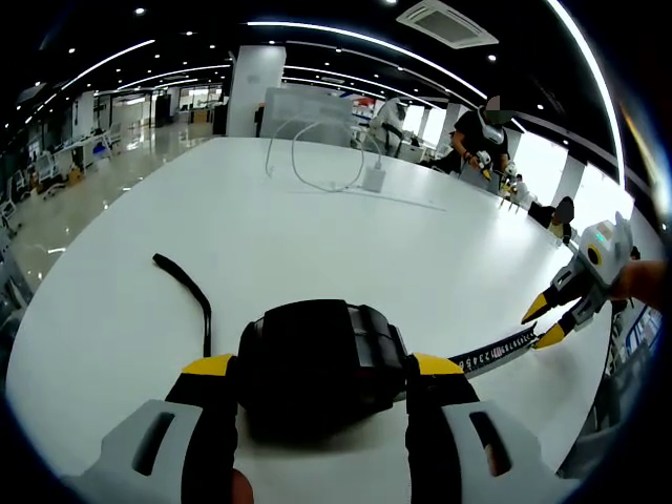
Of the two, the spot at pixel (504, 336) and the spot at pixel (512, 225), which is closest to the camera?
The spot at pixel (504, 336).
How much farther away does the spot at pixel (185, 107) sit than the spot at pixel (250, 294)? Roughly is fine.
~357cm.
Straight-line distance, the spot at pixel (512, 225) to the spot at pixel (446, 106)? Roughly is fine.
~622cm.
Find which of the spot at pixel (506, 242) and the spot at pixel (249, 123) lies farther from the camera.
The spot at pixel (249, 123).
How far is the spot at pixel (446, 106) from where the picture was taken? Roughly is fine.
~461cm.
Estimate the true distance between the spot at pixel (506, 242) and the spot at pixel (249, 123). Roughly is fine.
~540cm.
